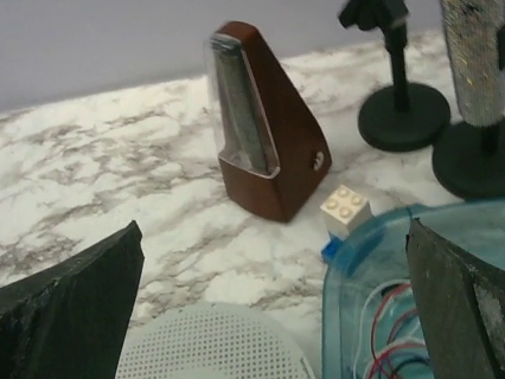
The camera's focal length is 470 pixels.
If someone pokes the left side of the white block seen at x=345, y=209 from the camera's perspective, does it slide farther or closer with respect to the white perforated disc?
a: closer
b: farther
b: farther
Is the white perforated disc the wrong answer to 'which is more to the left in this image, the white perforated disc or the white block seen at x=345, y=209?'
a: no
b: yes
a: no
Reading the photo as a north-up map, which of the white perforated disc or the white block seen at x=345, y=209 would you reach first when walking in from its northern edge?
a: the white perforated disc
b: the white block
b: the white block
